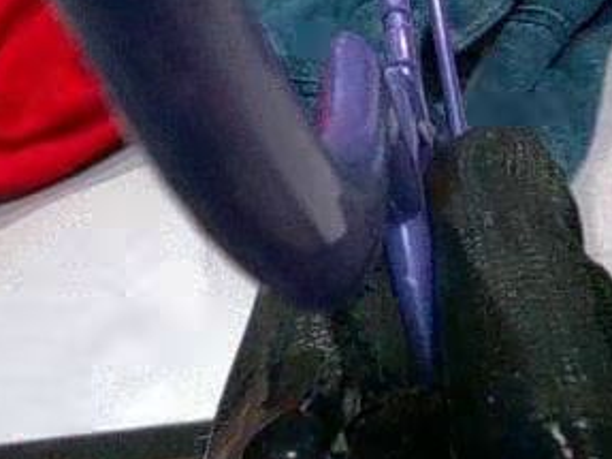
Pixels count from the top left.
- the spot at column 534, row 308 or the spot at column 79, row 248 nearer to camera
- the spot at column 534, row 308
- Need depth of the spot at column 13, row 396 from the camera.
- 30 centimeters
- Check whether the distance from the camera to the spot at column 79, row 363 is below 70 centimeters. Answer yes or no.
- yes
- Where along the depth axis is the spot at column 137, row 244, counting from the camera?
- 33 centimeters
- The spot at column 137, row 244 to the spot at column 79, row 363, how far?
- 5 centimeters
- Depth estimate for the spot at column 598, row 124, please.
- 30 centimeters
